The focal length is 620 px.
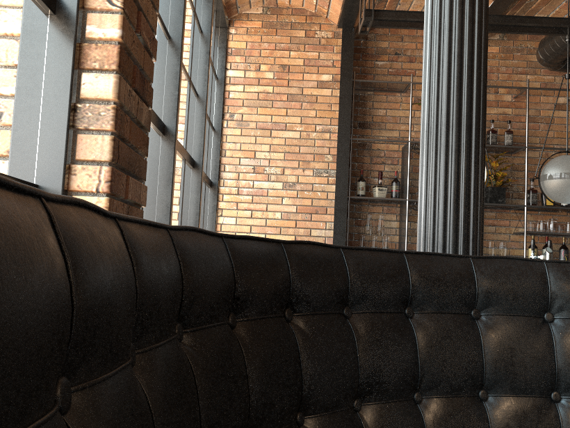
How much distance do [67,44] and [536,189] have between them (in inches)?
221

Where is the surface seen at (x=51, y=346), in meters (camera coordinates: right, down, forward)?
(-0.13, 0.07, 0.34)

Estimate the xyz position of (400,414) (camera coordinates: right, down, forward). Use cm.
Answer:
(23, 39, 123)

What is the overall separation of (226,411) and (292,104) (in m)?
5.36

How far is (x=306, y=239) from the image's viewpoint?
5.90 meters

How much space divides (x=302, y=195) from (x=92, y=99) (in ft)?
13.9

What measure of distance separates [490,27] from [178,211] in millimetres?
2607

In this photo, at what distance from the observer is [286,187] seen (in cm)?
593

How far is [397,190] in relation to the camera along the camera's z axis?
6104mm

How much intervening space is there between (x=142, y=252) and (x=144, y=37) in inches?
62.9

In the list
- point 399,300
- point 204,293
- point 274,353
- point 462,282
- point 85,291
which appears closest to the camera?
point 85,291

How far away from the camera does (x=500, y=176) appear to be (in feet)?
19.8

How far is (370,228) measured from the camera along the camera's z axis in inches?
238

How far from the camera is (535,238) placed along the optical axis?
20.7ft

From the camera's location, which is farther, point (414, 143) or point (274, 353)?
point (414, 143)

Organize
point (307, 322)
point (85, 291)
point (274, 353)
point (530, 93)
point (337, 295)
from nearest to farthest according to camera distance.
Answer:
point (85, 291) → point (274, 353) → point (307, 322) → point (337, 295) → point (530, 93)

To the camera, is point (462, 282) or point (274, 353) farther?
point (462, 282)

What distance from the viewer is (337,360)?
113 cm

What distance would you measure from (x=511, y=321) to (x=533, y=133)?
5.51m

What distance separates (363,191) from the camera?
20.1 feet

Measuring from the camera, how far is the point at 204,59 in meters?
4.74

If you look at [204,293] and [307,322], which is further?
[307,322]

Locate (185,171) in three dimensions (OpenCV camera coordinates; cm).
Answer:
(-71, -30, 437)
